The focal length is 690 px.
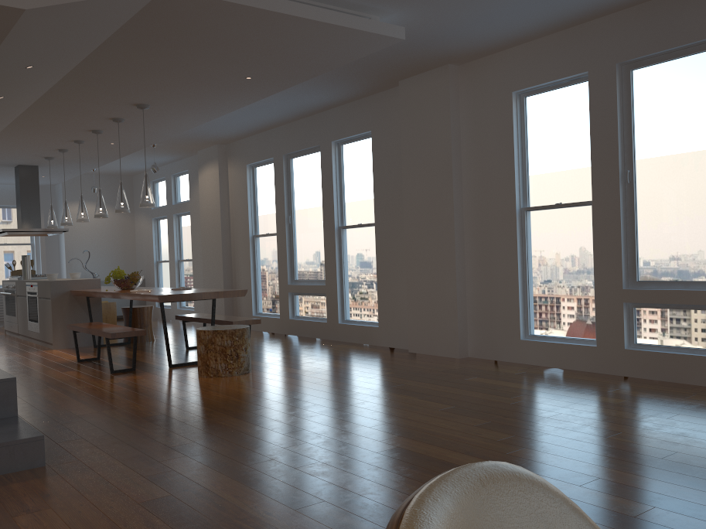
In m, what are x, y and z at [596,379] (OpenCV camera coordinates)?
(1.80, 0.85, 5.06)

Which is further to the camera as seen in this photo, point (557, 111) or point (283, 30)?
point (557, 111)

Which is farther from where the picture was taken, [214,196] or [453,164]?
[214,196]

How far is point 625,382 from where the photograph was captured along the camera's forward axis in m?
4.90

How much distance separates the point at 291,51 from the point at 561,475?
3.60 metres

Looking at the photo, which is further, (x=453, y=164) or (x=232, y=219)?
(x=232, y=219)

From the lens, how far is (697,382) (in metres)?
4.70

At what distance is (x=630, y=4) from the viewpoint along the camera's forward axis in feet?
16.2

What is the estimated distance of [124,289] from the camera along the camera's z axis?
778cm

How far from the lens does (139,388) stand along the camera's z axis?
5401mm

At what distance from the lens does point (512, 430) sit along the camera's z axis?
3.70m

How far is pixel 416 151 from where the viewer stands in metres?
6.68

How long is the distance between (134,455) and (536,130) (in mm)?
4137

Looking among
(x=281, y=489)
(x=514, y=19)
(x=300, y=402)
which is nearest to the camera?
(x=281, y=489)

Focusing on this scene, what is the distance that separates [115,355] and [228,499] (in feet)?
17.0

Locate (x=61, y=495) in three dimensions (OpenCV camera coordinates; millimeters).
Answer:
(-1245, 985, 2916)

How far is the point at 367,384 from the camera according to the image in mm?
5196

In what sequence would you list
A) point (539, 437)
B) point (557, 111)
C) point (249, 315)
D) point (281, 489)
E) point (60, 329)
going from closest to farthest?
point (281, 489) → point (539, 437) → point (557, 111) → point (60, 329) → point (249, 315)

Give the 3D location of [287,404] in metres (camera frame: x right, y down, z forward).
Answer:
(-0.44, 0.94, 4.58)

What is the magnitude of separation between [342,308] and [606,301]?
3490 millimetres

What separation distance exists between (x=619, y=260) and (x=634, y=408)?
1.41 meters

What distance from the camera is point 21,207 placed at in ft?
33.1

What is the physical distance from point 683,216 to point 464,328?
222 cm
